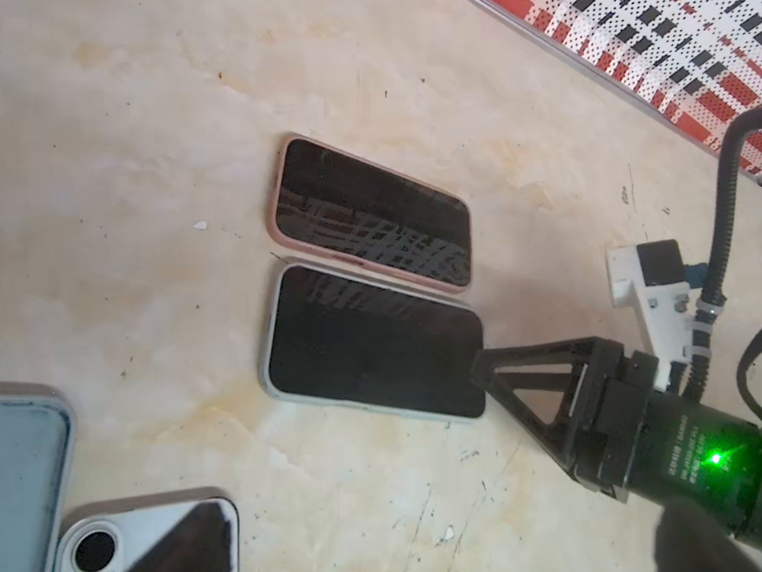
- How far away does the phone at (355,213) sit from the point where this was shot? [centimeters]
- 35.5 cm.
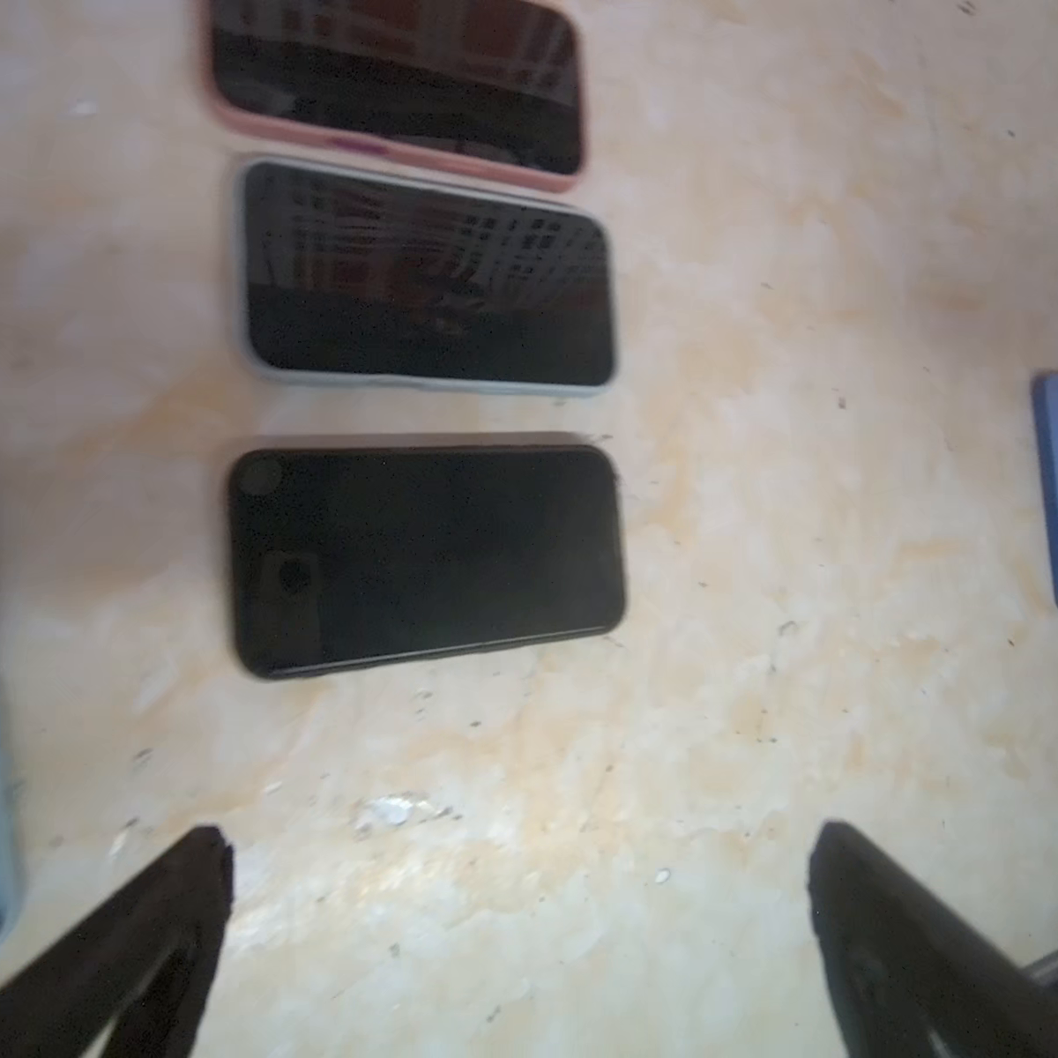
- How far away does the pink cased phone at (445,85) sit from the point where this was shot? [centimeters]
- 23.6 cm.
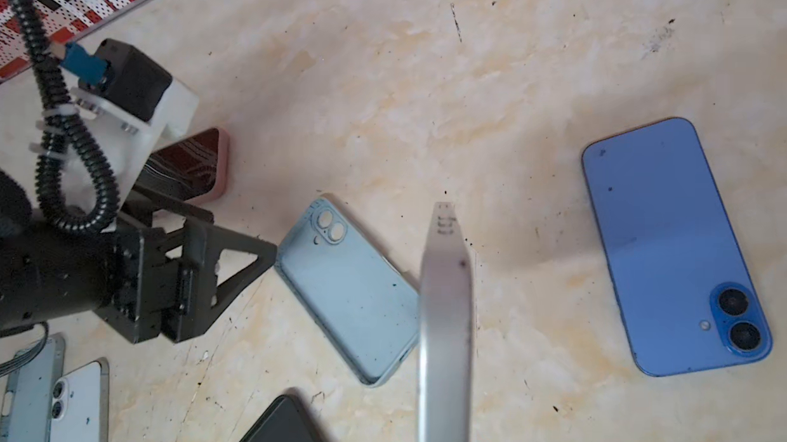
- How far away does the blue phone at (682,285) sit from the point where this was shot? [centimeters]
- 25.0 cm.
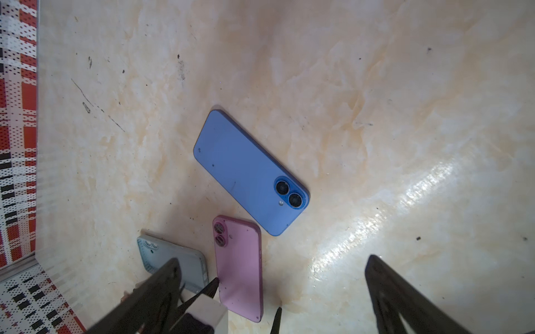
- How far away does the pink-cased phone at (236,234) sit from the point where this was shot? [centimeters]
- 24.1 cm.
